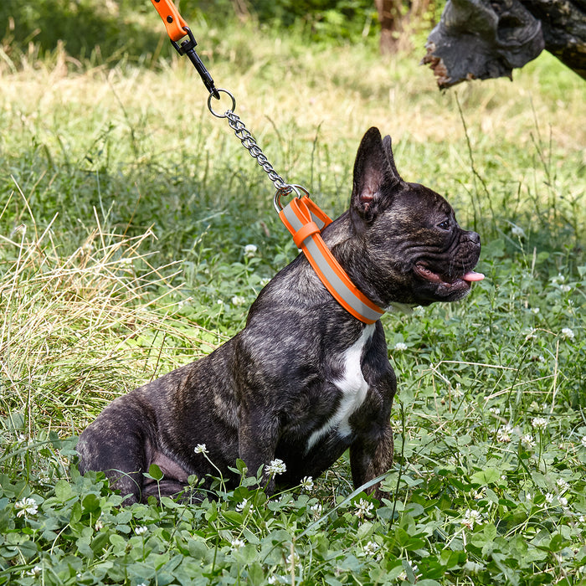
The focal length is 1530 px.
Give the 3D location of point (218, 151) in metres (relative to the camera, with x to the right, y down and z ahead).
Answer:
(-0.70, -1.33, 14.49)

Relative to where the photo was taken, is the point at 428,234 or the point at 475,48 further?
the point at 475,48

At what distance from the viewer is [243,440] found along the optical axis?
575 centimetres

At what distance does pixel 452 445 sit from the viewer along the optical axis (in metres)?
6.68

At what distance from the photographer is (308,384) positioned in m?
5.61

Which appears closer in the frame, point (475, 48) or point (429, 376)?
point (429, 376)

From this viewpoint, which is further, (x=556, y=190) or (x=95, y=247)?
(x=556, y=190)

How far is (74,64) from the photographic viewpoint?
19.9 meters

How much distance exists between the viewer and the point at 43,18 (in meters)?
23.3

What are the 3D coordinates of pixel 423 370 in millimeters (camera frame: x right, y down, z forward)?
(678, 403, 7988)

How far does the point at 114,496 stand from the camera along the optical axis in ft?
17.3

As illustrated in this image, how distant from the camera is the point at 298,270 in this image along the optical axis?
5973 millimetres

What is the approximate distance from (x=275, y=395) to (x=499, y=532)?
95cm

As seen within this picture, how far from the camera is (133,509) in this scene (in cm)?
532

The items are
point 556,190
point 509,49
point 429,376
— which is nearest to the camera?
point 429,376

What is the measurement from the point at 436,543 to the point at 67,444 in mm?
1471

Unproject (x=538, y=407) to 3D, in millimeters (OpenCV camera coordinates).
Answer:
(1218, 566, 7605)

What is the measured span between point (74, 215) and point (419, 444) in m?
4.54

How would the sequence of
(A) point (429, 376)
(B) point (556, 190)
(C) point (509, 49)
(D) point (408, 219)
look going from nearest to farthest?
(D) point (408, 219) < (A) point (429, 376) < (C) point (509, 49) < (B) point (556, 190)

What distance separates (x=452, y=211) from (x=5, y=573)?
8.06 feet

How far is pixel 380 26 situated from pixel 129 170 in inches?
733

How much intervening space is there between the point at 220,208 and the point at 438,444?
5.08 metres

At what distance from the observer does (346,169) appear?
1332cm
